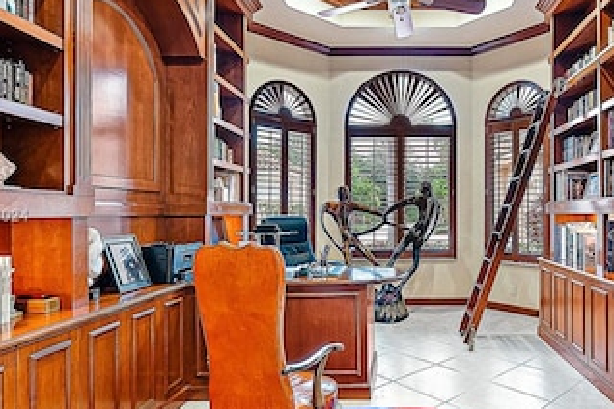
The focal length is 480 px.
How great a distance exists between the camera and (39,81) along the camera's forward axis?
2.67m

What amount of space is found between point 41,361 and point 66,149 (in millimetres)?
1014

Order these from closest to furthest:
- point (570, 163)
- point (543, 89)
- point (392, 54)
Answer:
point (570, 163)
point (543, 89)
point (392, 54)

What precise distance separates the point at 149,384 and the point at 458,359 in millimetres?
2603

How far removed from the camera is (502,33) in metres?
6.05

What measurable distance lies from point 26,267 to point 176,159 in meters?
1.65

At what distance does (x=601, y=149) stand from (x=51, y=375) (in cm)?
397

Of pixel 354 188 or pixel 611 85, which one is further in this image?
pixel 354 188

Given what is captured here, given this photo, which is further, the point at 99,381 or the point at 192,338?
the point at 192,338

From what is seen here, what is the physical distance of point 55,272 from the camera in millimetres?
2666

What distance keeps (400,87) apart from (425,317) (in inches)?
131

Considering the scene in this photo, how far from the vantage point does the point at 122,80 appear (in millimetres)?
3702

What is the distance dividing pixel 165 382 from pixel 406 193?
448 centimetres

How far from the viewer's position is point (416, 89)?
22.6 ft

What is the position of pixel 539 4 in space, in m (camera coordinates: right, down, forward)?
(2.54, -2.16, 4.81)

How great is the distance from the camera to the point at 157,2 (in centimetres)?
375

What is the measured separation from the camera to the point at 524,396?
326cm

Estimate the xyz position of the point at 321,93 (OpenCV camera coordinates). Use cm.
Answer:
(30, -159, 703)

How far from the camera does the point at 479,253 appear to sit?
256 inches

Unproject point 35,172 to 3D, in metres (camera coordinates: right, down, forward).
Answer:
(-1.27, -0.15, 2.67)

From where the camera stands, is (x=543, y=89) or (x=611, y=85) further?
(x=543, y=89)

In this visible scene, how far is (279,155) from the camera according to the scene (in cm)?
674

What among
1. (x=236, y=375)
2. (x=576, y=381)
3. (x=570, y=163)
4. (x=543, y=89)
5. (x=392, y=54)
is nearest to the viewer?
(x=236, y=375)
